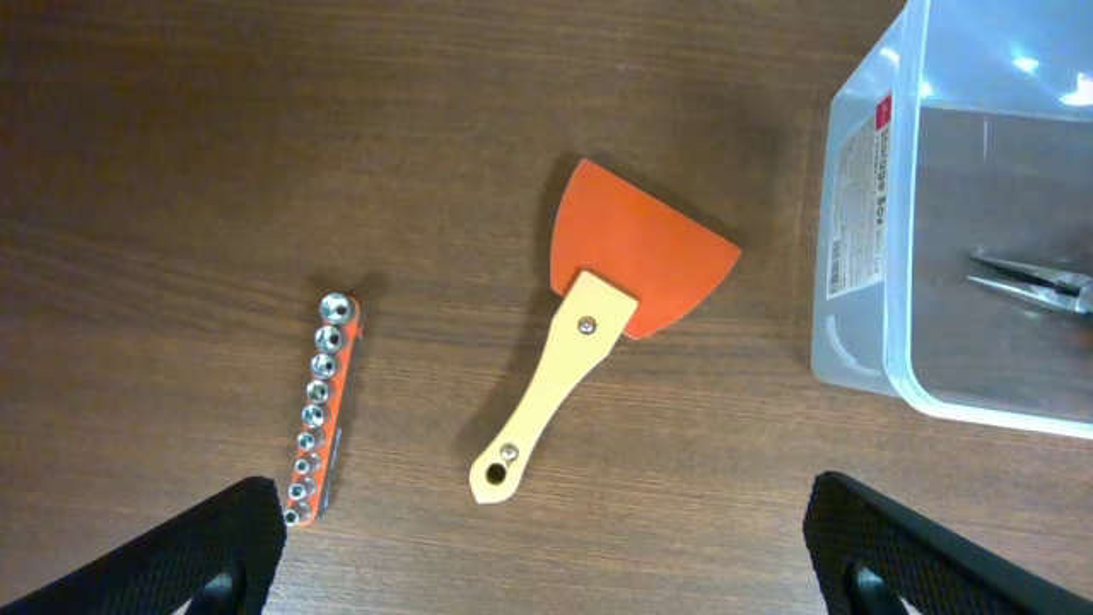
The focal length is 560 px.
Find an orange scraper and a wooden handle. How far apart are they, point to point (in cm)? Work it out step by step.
Orange scraper: pixel (639, 263), depth ≈ 29.0 cm
Wooden handle: pixel (593, 315), depth ≈ 28.6 cm
Offset across the image ≈ 3.6 cm
Depth offset = 29.0 - 28.6 = 0.4 cm
Distance = √(offset across the image² + depth offset²) = √(3.6² + 0.4²) = 3.6 cm
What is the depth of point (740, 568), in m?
0.28
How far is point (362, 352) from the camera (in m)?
0.30
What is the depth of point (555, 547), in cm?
28.7
